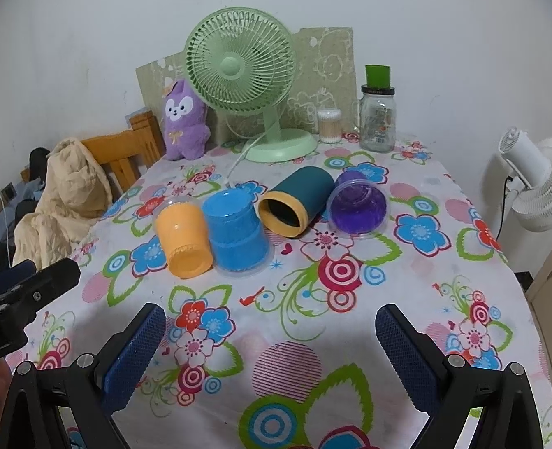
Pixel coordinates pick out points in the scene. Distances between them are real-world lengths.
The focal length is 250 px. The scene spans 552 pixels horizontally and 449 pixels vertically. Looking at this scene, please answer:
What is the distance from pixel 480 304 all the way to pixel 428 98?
1.826 ft

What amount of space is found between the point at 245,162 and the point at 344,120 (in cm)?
28.5

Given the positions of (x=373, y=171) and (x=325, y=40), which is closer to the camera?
(x=373, y=171)

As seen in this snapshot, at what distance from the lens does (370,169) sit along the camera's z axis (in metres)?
0.44

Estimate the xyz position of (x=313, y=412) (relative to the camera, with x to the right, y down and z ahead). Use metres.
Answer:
(0.030, 0.146, 0.157)

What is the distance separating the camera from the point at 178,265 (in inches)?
10.72

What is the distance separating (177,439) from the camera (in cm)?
14.1

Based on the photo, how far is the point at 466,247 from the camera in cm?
26.1

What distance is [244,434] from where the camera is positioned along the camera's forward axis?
14.6cm

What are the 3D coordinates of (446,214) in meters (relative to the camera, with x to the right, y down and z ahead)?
(0.256, -0.017, 0.316)

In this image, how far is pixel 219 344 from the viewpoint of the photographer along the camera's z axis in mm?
217

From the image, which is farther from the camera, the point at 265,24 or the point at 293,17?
the point at 293,17

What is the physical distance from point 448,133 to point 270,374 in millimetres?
726

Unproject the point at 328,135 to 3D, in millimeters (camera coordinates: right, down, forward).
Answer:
(125, -210, 567)

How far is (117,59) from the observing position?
1.759 feet

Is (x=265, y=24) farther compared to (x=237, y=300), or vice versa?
(x=265, y=24)

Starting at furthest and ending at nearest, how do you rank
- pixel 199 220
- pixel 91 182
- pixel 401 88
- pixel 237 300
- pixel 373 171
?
pixel 91 182 > pixel 401 88 > pixel 373 171 > pixel 199 220 > pixel 237 300

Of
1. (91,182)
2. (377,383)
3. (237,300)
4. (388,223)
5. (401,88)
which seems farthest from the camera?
(91,182)

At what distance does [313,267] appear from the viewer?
0.916 ft

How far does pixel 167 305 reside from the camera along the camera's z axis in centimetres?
26.1

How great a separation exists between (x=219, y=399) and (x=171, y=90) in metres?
0.68

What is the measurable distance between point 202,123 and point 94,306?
1.627 feet

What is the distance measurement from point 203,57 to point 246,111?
0.14 meters
